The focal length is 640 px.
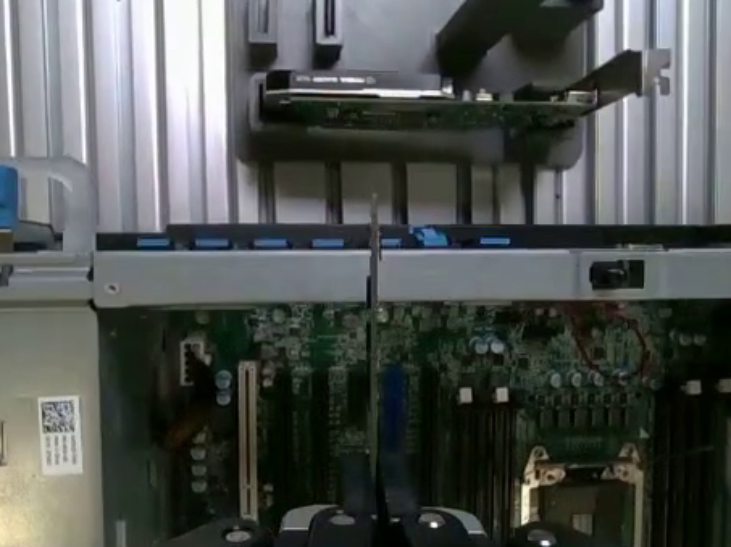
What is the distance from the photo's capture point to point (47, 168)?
8.79 inches

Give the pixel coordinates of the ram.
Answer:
[375,363]

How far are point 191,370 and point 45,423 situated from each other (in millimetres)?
126

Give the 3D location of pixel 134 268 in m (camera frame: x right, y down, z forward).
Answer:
(-0.073, -0.002, 0.196)

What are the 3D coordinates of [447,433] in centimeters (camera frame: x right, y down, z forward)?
(4.7, 9.3, 37.1)

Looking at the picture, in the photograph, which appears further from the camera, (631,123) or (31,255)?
(631,123)

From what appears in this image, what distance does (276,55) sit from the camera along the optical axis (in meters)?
0.359

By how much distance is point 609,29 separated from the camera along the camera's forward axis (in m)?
0.406

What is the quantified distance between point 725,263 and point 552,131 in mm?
157

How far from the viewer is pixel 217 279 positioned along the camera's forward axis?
0.200m

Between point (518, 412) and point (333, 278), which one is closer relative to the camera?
point (333, 278)

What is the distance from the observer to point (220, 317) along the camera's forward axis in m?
0.350

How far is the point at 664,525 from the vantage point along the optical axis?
0.394 meters

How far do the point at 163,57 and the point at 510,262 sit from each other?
0.817 feet

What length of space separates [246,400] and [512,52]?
25.6 centimetres

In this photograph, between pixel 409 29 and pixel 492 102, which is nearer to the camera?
pixel 492 102

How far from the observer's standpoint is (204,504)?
348 millimetres

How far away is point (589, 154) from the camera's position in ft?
1.331
